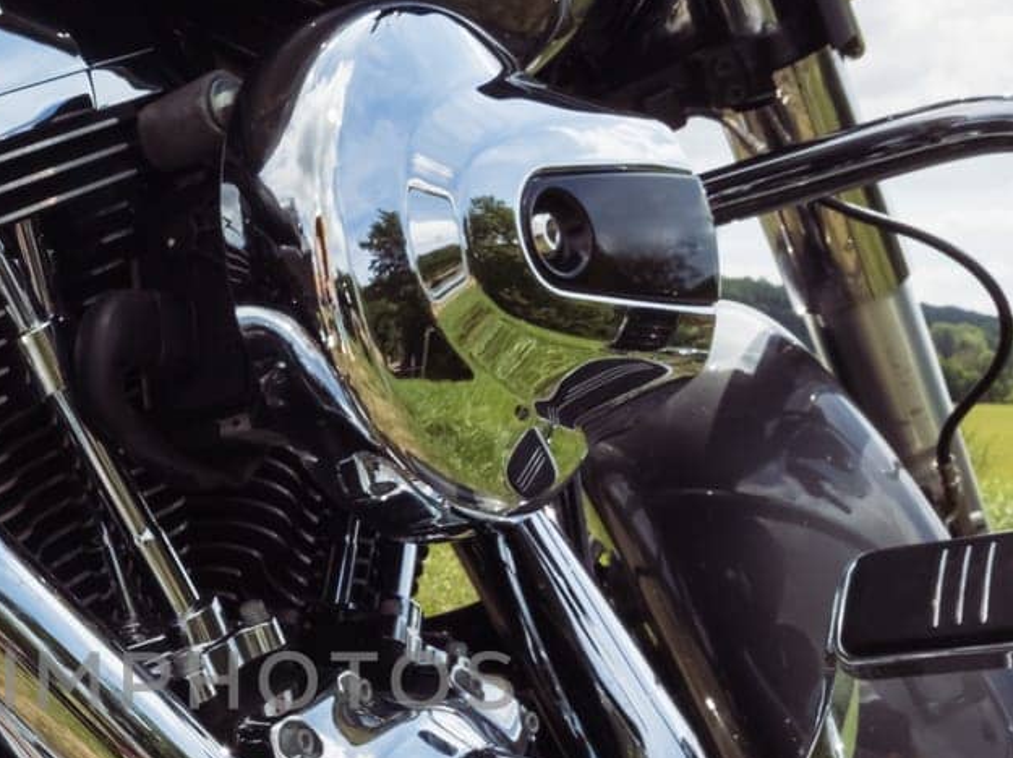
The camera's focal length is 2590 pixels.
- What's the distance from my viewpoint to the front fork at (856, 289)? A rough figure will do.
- The camera is 154 centimeters from the front fork at (856, 289).
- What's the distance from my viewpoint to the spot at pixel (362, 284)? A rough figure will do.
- The camera is 102 centimeters from the spot at pixel (362, 284).
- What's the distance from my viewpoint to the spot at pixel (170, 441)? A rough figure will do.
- The camera is 112 centimeters from the spot at pixel (170, 441).
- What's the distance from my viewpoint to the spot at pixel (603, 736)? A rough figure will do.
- The camera is 124 centimeters from the spot at pixel (603, 736).
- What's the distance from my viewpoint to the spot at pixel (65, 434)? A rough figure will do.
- The camera is 108 centimeters from the spot at pixel (65, 434).
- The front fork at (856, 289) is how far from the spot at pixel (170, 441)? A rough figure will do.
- Approximately 61 centimeters.
